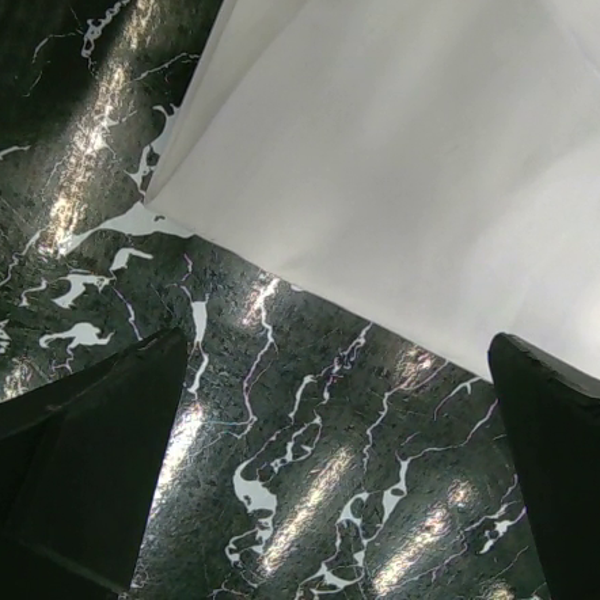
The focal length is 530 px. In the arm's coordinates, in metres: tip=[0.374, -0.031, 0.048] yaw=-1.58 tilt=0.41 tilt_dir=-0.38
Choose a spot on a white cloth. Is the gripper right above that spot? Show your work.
White cloth: at (471, 144)
Going straight down, the gripper lands at: (323, 287)
Gap right in the image ≈ 0.046 m
Gap up in the image ≈ 0.047 m
Image right, in the arm's axes = (cos(yaw), sin(yaw)) = (cos(-1.58), sin(-1.58)) = (-0.009, -1.000)
Image up, in the arm's axes = (-sin(yaw), cos(yaw)) = (1.000, -0.009)
Move = gap right × image right + gap up × image up = 0.046 × (-0.009, -1.000) + 0.047 × (1.000, -0.009) = (0.047, -0.046) m
Target = tip + move = (0.374, -0.031) + (0.047, -0.046) = (0.421, -0.077) m
Distance to move = √(0.047² + (-0.046)²) = 0.066 m
Lined up (within 0.02 m)? 0.066 ≥ 0.02, so no
